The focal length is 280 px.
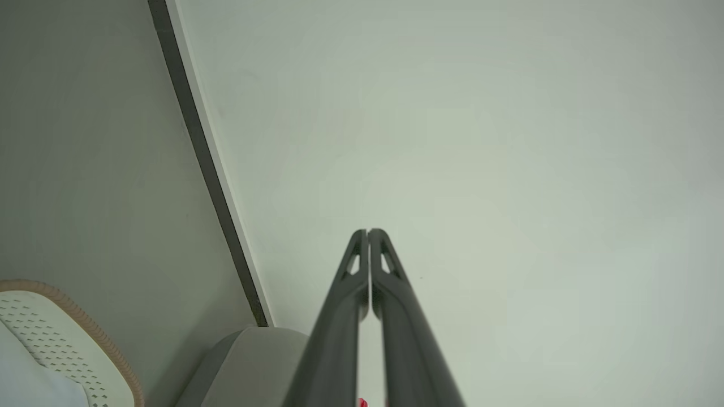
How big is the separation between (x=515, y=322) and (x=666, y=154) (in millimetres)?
640

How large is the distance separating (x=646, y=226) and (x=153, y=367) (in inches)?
50.39

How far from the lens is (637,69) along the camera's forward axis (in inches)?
22.20

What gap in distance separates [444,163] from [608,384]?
1.190 meters

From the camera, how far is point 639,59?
55.5 cm

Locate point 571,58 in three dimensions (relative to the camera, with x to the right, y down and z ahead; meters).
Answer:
(0.444, -0.336, 0.569)

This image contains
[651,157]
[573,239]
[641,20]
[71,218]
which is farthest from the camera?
[573,239]

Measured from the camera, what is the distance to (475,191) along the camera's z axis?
0.731m

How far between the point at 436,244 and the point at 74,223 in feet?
2.608

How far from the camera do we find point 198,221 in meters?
0.739

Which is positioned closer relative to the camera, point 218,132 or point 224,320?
point 218,132

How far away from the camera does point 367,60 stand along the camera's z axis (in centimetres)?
60.3

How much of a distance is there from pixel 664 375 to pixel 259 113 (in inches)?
67.91

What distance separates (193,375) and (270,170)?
56.8 centimetres

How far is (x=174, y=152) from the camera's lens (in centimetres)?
65.7

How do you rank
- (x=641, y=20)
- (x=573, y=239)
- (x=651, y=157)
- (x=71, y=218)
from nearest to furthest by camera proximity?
1. (x=71, y=218)
2. (x=641, y=20)
3. (x=651, y=157)
4. (x=573, y=239)

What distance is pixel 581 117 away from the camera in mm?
623

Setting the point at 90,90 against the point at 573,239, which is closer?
the point at 90,90

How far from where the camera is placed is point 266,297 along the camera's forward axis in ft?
3.198

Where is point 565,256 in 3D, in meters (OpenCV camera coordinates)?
(0.598, 0.121, 0.802)

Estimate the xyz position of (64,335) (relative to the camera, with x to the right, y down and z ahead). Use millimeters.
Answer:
(-366, 147, 314)

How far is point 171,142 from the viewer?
0.647 m

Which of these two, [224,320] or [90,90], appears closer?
[90,90]
